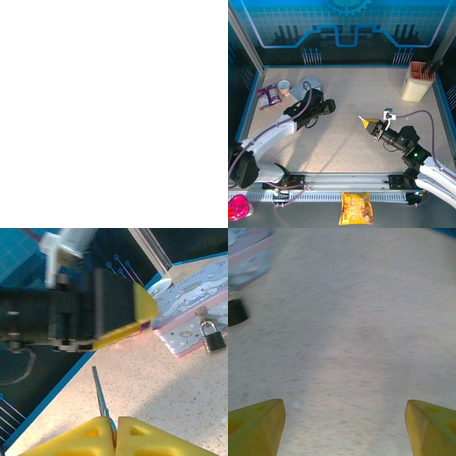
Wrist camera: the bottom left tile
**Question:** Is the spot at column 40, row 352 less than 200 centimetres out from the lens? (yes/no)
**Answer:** yes

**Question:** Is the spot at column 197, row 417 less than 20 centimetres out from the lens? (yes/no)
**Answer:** no

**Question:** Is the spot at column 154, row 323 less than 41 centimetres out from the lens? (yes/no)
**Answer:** no

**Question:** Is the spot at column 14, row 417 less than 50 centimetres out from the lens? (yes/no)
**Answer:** no

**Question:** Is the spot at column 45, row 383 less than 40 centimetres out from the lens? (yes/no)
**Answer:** no

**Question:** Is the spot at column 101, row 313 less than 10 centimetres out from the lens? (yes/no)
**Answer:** no

